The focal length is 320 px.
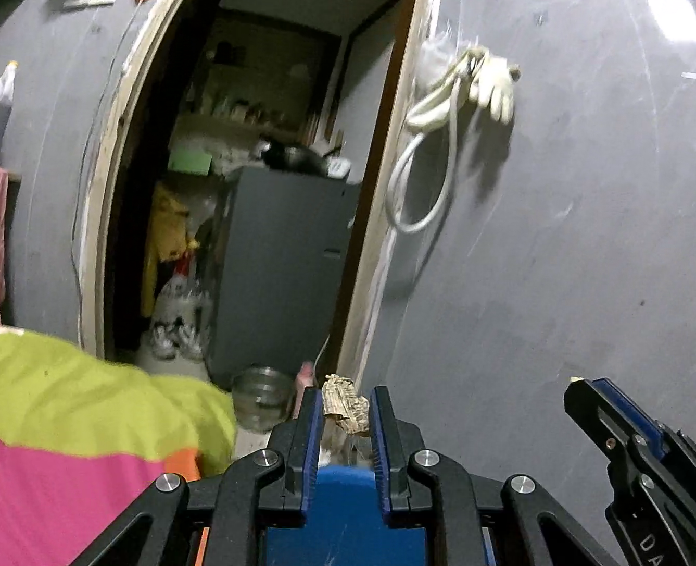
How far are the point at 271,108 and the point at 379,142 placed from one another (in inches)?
50.89

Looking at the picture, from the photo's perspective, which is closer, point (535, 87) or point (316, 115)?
point (535, 87)

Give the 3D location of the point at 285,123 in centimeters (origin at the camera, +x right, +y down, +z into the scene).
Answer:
(-38.8, -102.5, 182.9)

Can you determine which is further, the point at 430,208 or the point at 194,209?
the point at 194,209

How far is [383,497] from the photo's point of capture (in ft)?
0.213

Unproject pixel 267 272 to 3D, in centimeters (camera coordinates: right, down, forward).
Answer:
(-27.9, -3.8, 109.1)

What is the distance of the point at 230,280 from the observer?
40.65 inches

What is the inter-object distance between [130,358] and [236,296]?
638mm

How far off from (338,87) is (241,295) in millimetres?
1475

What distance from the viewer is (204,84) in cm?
154.6

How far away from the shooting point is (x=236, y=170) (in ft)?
3.462

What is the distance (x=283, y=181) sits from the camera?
3.420 feet

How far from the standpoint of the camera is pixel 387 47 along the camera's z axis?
1.257 metres

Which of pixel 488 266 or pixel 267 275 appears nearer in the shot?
pixel 488 266

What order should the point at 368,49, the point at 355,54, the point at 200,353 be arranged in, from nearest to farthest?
1. the point at 200,353
2. the point at 368,49
3. the point at 355,54

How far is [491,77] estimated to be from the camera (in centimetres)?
55.2

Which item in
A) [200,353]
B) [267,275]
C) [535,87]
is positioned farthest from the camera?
[200,353]

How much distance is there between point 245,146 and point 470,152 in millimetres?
1496

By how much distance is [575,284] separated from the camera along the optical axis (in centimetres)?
45.6

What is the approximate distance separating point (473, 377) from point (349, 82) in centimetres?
172.6

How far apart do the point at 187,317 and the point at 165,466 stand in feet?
4.760

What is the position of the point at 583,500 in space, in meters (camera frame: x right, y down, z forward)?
(0.407, 0.351, 0.332)

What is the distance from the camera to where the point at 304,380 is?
3.345 ft
